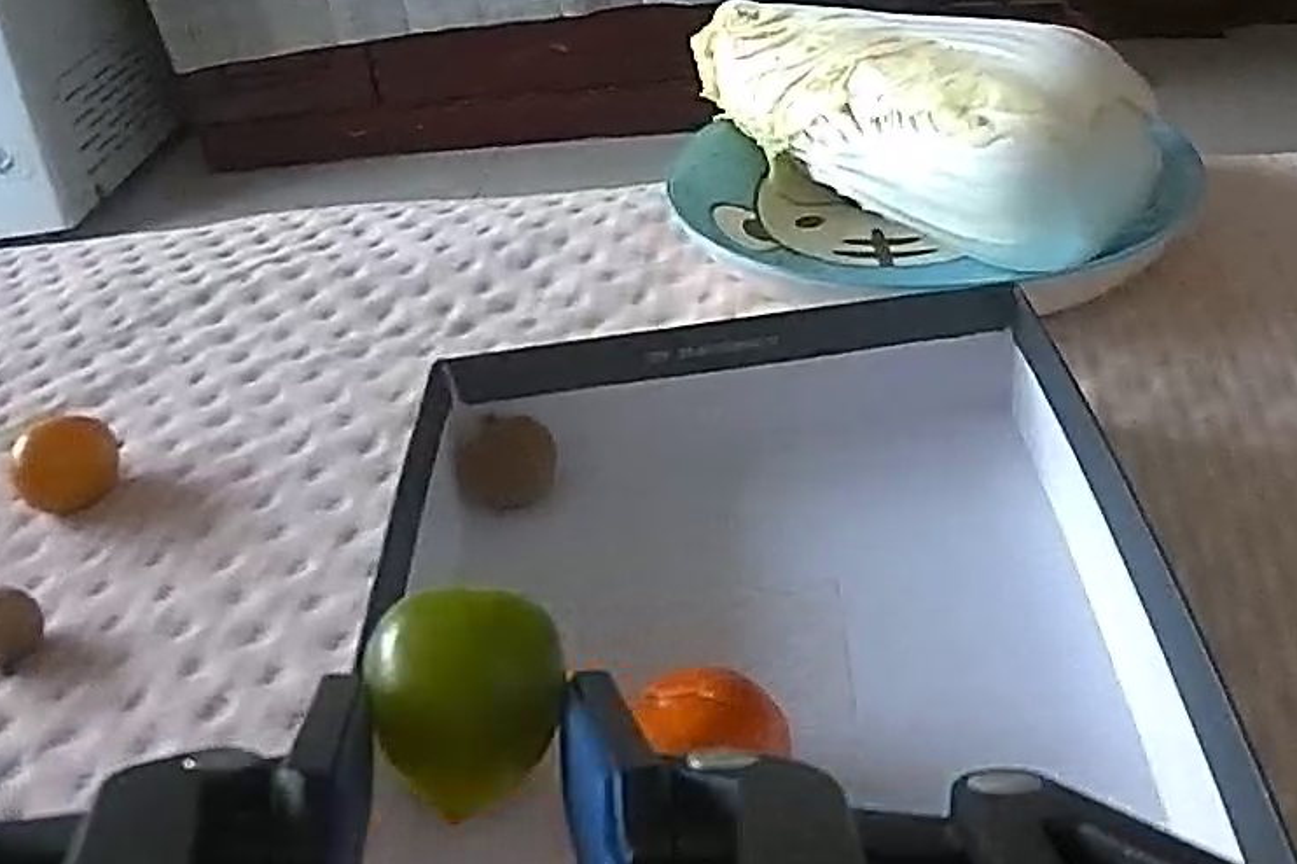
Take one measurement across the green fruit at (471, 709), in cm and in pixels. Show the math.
True size ≈ 2.4 cm
Opposite edges: (448, 591), (490, 803)
Size in pixels = √((490 − 448)² + (803 − 591)²) = 216 px
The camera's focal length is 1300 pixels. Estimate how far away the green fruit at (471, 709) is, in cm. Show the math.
Distance from the camera = focal length × true size / size in pixels = 1300 × 2.4 / 216 = 14.4 cm
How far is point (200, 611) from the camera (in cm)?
37.2
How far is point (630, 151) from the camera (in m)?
1.797
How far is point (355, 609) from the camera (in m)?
0.357
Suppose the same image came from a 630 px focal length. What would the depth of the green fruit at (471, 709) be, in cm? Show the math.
Distance from the camera = focal length × true size / size in pixels = 630 × 2.4 / 216 = 7.0 cm
